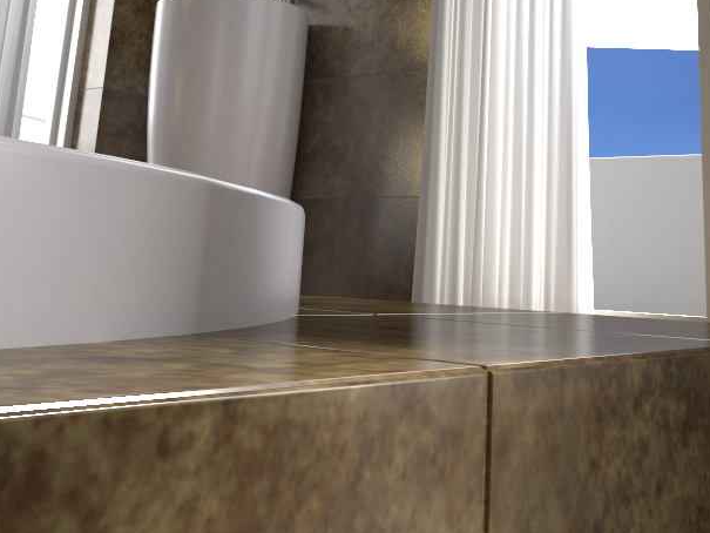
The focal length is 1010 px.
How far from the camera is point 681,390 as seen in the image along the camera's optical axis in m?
0.62

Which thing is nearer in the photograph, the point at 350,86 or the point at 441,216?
the point at 441,216

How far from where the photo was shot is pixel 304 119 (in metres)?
3.13

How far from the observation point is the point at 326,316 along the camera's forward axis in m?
0.86

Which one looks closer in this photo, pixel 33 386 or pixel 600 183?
pixel 33 386

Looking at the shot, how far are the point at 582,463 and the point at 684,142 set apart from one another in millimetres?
16930

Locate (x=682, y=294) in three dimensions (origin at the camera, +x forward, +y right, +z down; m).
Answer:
(5.01, 1.58, 0.14)

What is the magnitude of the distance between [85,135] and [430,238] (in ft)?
4.62

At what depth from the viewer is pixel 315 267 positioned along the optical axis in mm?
3074

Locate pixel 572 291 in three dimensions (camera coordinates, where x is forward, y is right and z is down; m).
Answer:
(2.47, 0.51, 0.06)

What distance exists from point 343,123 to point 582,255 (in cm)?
88

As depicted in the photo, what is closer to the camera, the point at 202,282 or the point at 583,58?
the point at 202,282

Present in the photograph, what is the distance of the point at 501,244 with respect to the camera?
2615mm

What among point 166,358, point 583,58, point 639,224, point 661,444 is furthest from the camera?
point 639,224

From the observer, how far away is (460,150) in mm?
2689

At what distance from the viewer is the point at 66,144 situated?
3546 millimetres

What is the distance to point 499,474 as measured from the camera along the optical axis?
1.55ft

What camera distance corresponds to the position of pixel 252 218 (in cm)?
67

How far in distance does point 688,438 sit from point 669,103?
16867 mm

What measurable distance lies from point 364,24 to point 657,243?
2.64m

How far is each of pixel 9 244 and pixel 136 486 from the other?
169 millimetres

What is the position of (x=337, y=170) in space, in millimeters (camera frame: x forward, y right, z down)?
(3034, -54, -275)

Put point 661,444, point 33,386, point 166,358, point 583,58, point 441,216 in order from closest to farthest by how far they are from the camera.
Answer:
point 33,386, point 166,358, point 661,444, point 583,58, point 441,216
